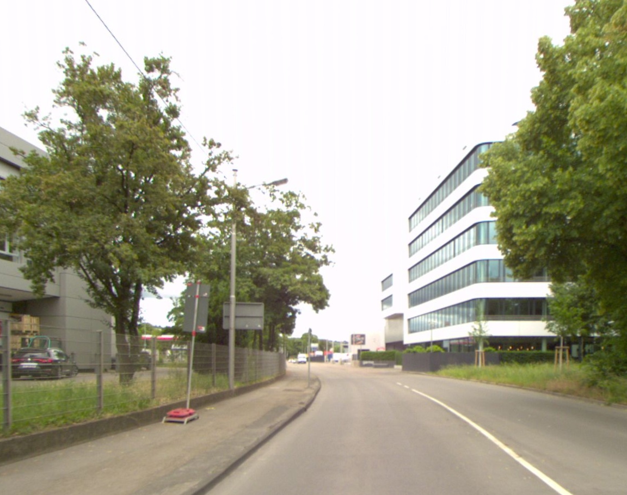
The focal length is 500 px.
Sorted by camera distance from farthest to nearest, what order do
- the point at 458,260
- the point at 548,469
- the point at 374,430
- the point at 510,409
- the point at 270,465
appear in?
the point at 458,260
the point at 510,409
the point at 374,430
the point at 270,465
the point at 548,469

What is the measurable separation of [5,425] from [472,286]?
145 feet

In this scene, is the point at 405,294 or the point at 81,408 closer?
the point at 81,408

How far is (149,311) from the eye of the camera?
15085 millimetres

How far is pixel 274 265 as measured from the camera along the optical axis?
3522 centimetres

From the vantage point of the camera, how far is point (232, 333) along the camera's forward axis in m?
18.6

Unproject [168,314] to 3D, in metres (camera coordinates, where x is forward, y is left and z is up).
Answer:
(69.22, 19.46, -9.26)

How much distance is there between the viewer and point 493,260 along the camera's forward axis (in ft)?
151

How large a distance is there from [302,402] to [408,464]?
11.3m

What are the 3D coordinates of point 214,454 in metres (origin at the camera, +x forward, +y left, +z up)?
(8.63, 1.82, -3.72)

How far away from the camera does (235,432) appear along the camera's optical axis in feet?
37.1

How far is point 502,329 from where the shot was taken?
44.1 meters

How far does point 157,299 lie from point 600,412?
46.0ft

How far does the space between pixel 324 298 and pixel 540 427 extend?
74.3ft

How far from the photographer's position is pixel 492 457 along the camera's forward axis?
8.14 meters

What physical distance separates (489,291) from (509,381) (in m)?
21.9

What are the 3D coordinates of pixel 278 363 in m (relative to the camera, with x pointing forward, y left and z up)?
(32.63, 2.29, -7.65)

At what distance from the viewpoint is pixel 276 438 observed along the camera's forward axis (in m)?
10.9

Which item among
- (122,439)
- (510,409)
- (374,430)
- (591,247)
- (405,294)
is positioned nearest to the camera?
(122,439)

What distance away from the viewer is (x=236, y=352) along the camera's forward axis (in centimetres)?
1939

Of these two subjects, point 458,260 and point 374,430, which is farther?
point 458,260

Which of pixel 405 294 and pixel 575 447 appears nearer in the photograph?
pixel 575 447

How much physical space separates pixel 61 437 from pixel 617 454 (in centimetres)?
964
